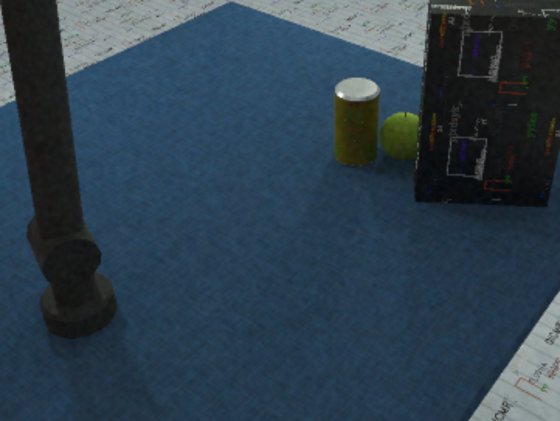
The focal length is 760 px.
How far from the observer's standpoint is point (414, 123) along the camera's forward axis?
43.71 inches

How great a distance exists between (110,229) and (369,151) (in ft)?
1.266

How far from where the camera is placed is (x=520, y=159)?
1002mm

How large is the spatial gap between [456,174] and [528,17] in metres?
0.246

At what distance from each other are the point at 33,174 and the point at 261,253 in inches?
12.74

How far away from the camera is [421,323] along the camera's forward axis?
892 mm

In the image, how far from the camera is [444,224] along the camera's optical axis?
1029 mm

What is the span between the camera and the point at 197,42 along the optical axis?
1.480 metres

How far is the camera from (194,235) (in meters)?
1.033

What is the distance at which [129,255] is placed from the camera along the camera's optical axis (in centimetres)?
100.7

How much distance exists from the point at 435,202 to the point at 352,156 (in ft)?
0.474

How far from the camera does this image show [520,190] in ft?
3.394

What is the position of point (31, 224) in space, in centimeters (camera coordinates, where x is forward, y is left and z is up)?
(86.0, 27.0, -1.4)

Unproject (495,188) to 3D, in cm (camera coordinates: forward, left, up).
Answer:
(103.8, -30.2, 3.0)
